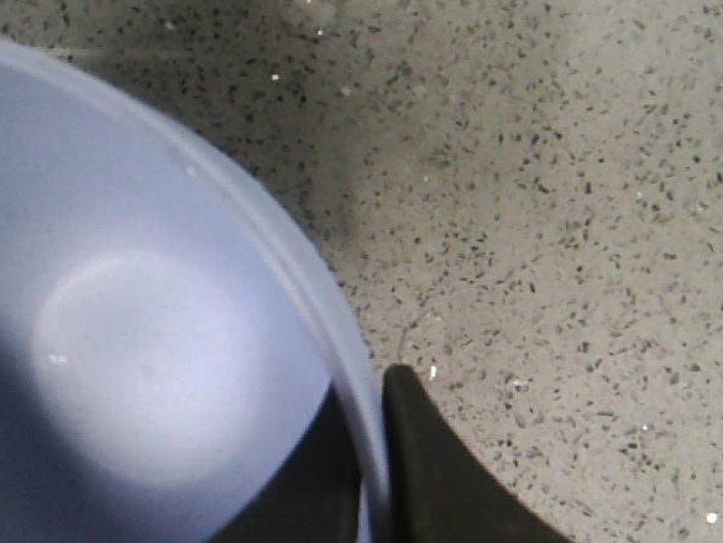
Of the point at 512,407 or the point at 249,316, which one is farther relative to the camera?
the point at 512,407

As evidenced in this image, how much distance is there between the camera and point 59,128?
116 millimetres

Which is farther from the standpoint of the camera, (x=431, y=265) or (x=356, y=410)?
(x=431, y=265)

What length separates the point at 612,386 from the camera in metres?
0.17

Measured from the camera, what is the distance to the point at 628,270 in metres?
0.17

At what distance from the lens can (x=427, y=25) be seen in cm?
17.1

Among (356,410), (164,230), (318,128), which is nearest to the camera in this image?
(356,410)

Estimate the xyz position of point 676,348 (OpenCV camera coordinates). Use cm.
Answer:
(9.1, 2.2, 17.5)

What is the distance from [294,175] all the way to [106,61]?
60mm

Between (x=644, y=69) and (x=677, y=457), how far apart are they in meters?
0.11

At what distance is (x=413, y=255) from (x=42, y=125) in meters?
0.10

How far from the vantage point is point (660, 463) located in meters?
0.18

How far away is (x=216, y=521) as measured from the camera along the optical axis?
0.475ft

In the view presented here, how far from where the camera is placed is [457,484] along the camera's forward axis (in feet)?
0.25

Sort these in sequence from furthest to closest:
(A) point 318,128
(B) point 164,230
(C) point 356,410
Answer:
(A) point 318,128
(B) point 164,230
(C) point 356,410

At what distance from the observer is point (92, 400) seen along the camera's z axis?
0.494ft

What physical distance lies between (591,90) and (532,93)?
0.02 m

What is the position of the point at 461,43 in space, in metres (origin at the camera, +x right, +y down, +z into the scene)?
(0.029, -0.065, 0.171)

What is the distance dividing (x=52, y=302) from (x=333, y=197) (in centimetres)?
7.5

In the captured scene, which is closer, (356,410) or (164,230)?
(356,410)

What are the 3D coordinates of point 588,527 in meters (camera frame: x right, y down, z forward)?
(0.066, 0.074, 0.177)

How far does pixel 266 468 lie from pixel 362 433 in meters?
0.06

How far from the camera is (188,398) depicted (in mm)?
147
